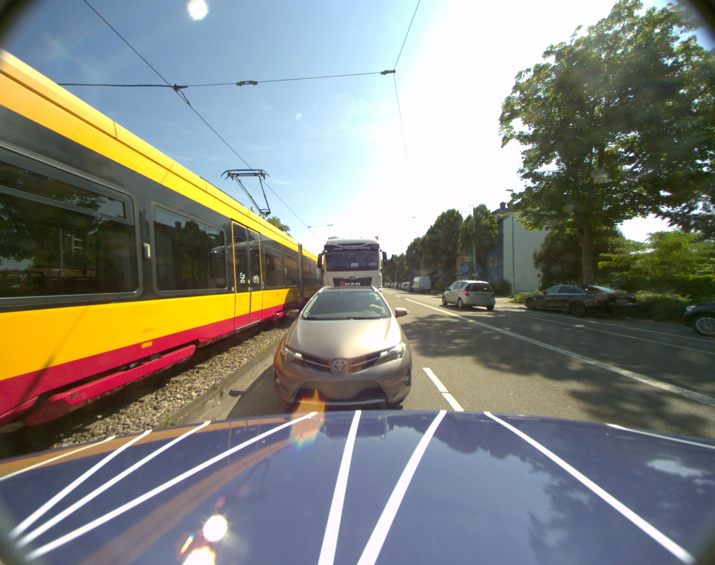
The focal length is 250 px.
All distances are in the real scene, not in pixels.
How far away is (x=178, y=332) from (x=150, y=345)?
1.64 ft

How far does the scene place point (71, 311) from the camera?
2.36m

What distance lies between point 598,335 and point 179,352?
35.0 feet

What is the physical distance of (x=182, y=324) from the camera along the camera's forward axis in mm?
3870

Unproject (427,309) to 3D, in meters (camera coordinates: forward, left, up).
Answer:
(14.53, -3.95, -1.38)

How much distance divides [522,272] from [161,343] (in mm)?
35840

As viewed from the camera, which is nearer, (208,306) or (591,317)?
(208,306)

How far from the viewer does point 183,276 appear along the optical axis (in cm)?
410

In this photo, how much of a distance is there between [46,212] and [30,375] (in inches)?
130

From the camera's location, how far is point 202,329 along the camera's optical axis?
4361mm

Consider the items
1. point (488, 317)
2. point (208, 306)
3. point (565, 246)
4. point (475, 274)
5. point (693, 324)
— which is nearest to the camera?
point (208, 306)

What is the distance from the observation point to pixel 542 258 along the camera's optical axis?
2049 centimetres

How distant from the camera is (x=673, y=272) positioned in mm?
14694

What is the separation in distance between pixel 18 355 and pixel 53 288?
3317 millimetres

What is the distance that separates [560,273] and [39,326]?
25.6 metres

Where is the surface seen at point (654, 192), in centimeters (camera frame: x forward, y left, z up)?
(1291, -1518, 478)

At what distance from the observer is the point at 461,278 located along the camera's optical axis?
37857 millimetres

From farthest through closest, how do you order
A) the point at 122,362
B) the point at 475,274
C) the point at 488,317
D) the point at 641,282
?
the point at 475,274 → the point at 641,282 → the point at 488,317 → the point at 122,362

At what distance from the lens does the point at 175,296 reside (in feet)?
19.8

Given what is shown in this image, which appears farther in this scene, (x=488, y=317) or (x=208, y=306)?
(x=488, y=317)

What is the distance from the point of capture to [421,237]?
63386 mm

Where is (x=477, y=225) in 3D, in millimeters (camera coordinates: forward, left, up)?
(30063, -14261, 7128)

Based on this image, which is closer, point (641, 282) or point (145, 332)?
point (145, 332)
